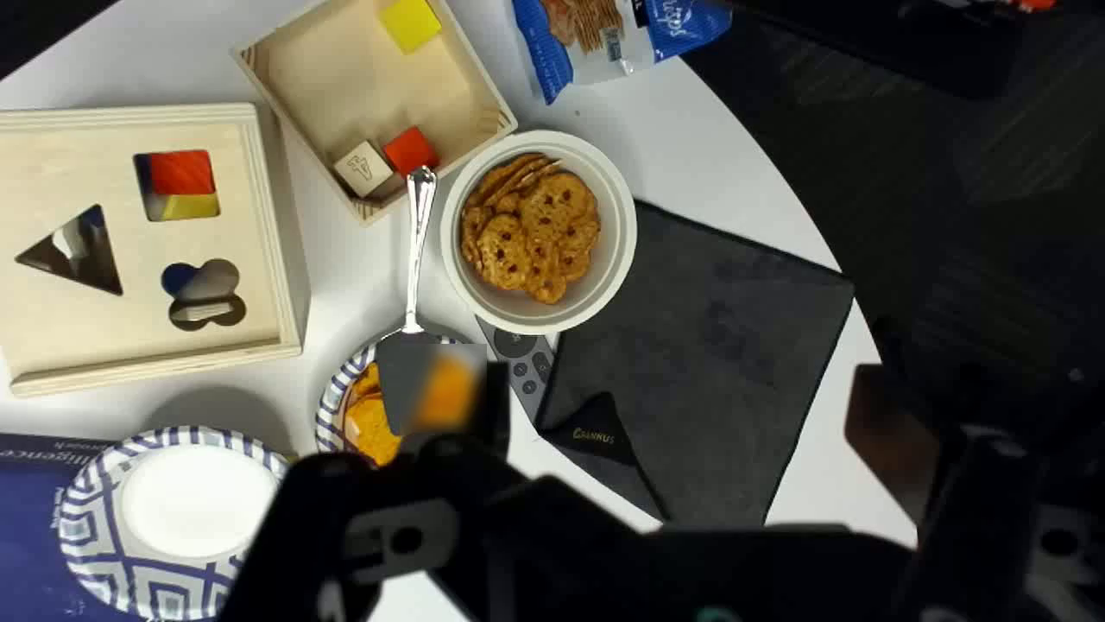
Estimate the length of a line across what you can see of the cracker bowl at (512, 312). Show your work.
Actual size ≈ 15.4 cm
Edge pixels: (451, 283), (626, 183)
Size in the image = sqrt((626 - 451)^2 + (283 - 183)^2) = 202 px
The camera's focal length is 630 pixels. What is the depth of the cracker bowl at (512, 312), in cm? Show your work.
Depth = focal length * actual size / size in the image = 630 * 15.4 / 202 = 48.0 cm
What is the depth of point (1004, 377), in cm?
176.4
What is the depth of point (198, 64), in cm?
43.1
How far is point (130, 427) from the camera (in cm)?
48.1
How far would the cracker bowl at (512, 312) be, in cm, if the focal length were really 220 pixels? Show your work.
Depth = focal length * actual size / size in the image = 220 * 15.4 / 202 = 16.8 cm
